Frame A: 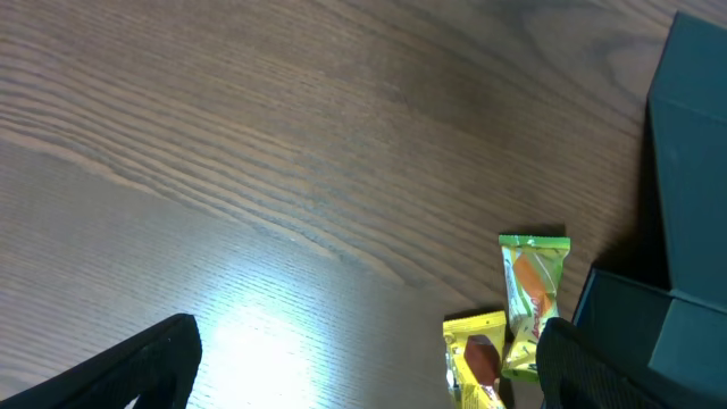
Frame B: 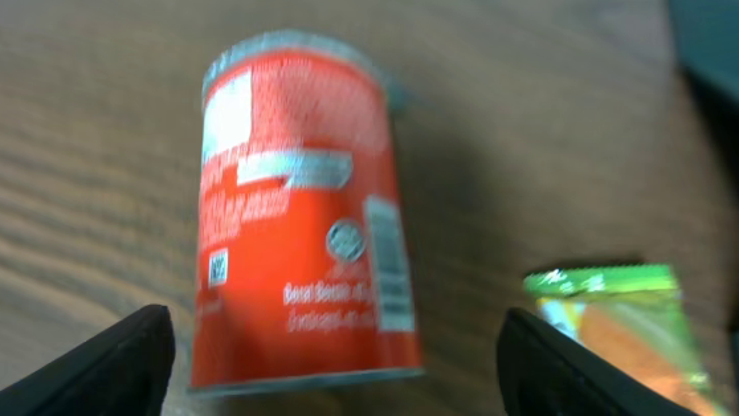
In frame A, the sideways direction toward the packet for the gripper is right.
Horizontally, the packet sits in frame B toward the right.
